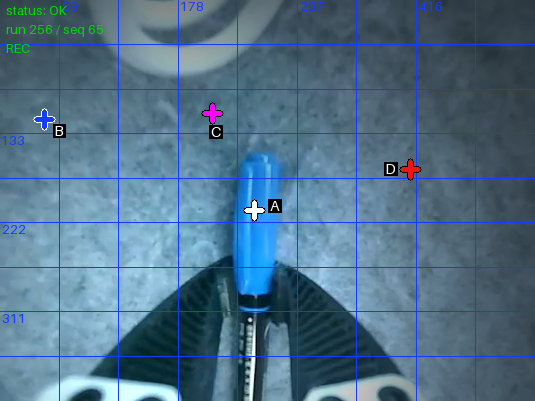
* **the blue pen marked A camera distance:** 10.3 centimeters.
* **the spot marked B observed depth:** 11.0 centimeters.
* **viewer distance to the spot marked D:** 11.7 centimeters.
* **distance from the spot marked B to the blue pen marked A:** 6.7 centimeters.
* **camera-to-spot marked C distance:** 11.1 centimeters.
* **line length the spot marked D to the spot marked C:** 6.3 centimeters.
